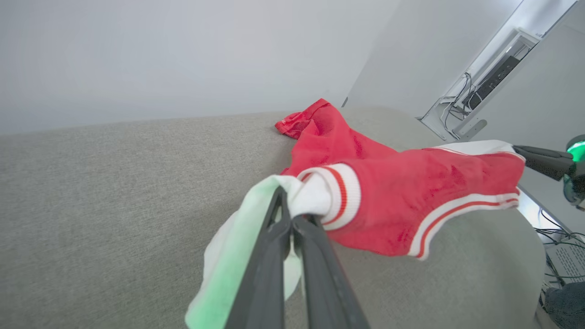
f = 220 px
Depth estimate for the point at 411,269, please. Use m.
about 0.262 metres
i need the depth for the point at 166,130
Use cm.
about 30.6 centimetres
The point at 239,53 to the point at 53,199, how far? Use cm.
about 33.5 centimetres
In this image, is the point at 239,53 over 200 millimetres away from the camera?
yes
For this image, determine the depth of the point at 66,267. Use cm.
about 17.0 centimetres
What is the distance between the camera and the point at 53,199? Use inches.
about 8.0 inches
